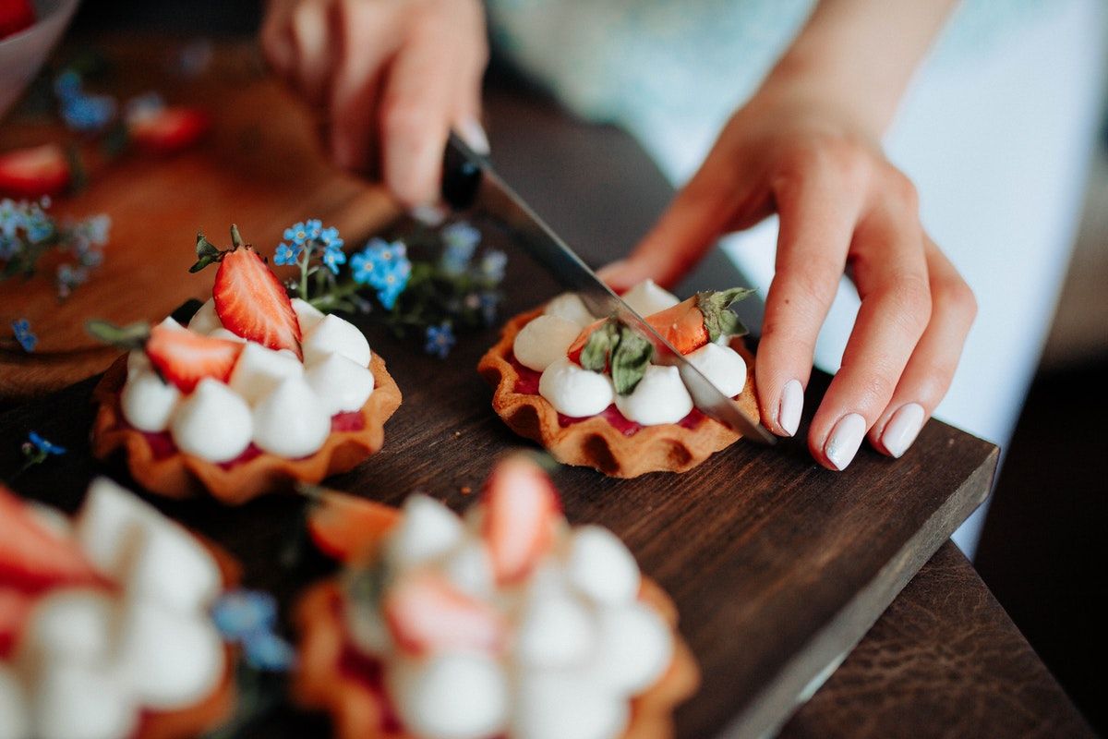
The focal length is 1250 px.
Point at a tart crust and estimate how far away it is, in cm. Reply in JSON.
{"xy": [249, 470], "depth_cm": 30.6}
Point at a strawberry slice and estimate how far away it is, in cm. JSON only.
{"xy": [519, 517], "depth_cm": 27.1}
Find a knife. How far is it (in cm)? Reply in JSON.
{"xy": [575, 275], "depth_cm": 37.0}
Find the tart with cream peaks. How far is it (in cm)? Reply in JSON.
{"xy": [243, 389], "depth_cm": 31.0}
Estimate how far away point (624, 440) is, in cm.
32.4
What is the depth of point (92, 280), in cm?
42.4
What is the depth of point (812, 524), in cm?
32.5
